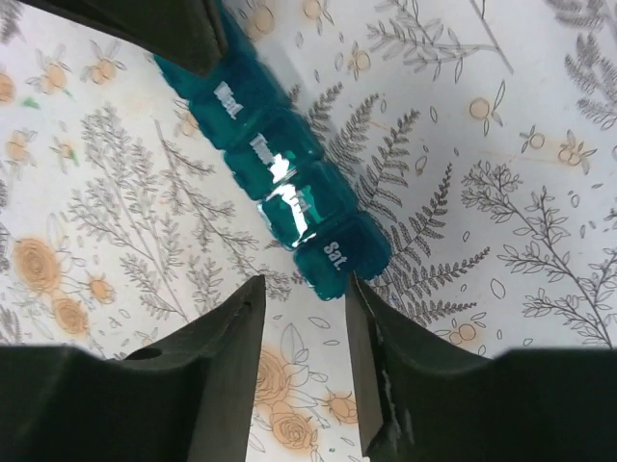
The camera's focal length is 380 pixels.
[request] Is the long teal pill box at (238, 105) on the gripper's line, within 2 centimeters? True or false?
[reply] false
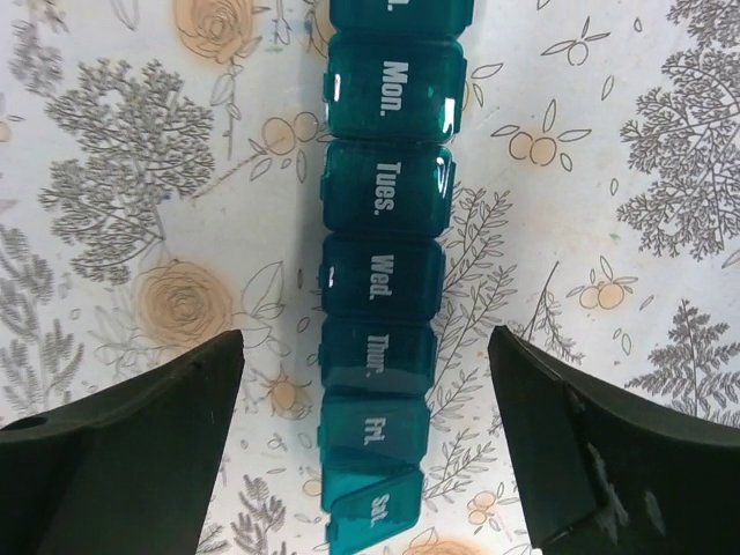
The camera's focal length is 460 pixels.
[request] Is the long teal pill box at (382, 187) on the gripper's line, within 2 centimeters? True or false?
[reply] false
